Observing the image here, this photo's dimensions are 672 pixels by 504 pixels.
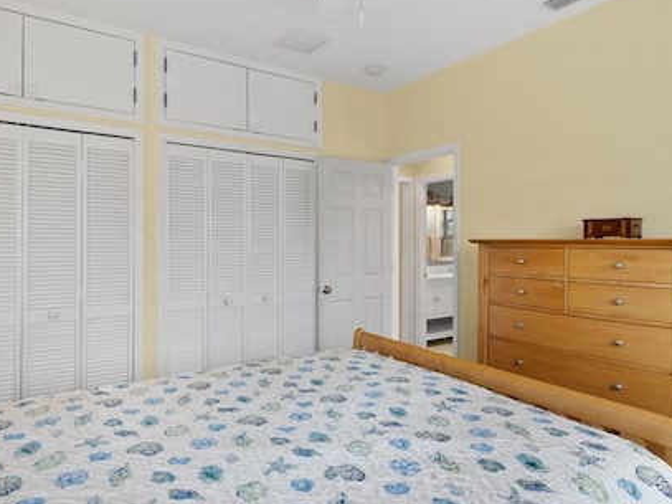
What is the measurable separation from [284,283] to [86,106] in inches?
70.7

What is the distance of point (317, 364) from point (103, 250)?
1677 mm

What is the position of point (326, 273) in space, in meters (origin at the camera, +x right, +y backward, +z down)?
(-0.08, -3.92, 0.17)

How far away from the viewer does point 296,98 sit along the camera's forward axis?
3.93 m

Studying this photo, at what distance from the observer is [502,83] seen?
3313 millimetres

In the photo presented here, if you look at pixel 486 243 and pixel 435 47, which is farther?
pixel 435 47

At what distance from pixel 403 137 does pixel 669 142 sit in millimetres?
2139

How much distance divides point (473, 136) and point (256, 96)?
1.65 m

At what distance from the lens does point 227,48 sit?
348 centimetres

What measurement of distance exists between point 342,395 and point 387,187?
2.69m

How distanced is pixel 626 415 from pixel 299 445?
102cm

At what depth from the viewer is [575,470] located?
124 cm

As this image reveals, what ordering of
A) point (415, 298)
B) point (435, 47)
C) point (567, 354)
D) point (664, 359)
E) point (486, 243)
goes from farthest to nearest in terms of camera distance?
point (415, 298) > point (435, 47) > point (486, 243) > point (567, 354) > point (664, 359)

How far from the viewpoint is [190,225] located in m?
3.45

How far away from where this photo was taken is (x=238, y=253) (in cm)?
365

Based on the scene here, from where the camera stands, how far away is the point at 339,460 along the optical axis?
53.2 inches

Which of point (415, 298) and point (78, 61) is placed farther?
point (415, 298)

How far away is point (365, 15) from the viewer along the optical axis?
291cm

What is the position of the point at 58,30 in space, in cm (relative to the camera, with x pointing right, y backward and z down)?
(-166, -297, -133)

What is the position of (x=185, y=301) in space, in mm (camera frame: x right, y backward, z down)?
(-1043, -3442, 344)

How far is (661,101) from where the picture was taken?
8.12ft

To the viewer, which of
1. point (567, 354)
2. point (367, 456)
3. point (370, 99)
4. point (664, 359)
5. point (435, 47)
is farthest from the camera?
point (370, 99)

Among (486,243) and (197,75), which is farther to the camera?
(197,75)
